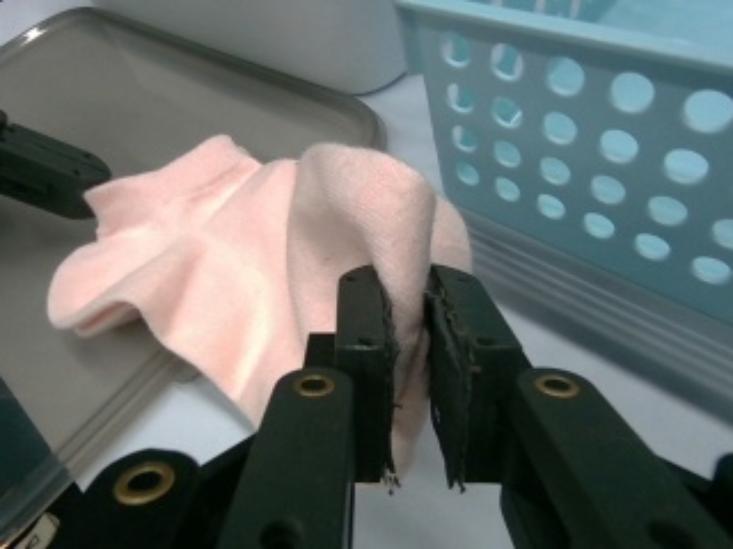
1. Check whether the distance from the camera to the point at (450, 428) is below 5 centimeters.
no
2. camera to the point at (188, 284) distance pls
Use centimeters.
17 centimeters
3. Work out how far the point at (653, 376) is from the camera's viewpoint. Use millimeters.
139 millimeters
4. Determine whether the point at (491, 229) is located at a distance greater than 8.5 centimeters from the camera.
yes
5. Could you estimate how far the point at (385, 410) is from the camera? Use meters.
0.08 meters
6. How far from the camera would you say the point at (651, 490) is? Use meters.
0.05 meters
